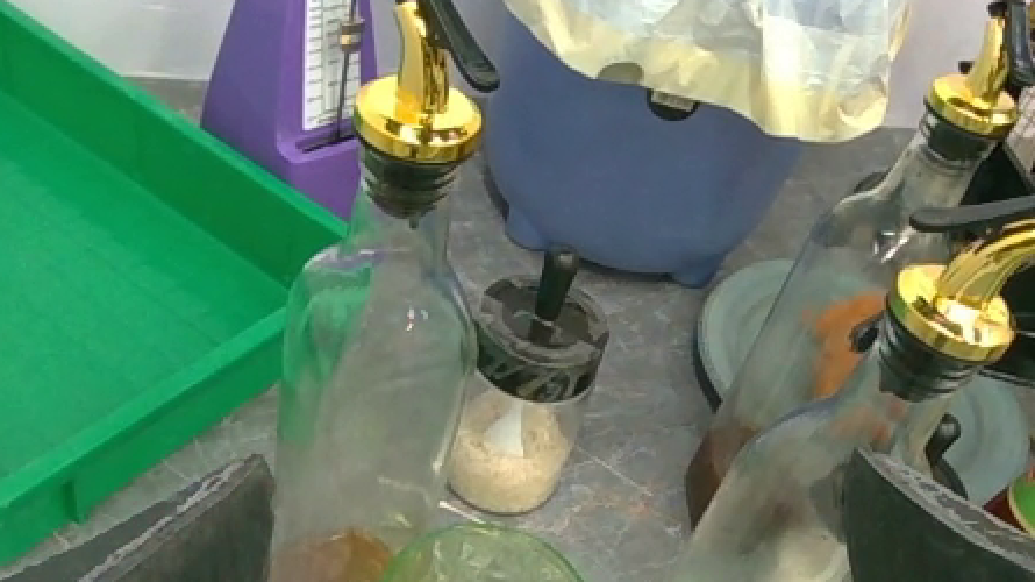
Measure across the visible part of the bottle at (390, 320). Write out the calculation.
Real size ≈ 6.0 cm
Opposite edges: (286, 312), (474, 328)
Size in the image = √((474 − 286)² + (328 − 312)²) = 189 px
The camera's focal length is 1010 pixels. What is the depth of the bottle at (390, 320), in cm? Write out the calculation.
Distance from the camera = focal length × real size ÷ size in the image = 1010 × 6.0 ÷ 189 = 32.1 cm
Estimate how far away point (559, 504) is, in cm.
52.5
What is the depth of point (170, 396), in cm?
43.5
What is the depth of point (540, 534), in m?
0.508
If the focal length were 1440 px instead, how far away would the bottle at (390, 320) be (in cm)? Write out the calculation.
Distance from the camera = focal length × real size ÷ size in the image = 1440 × 6.0 ÷ 189 = 45.7 cm
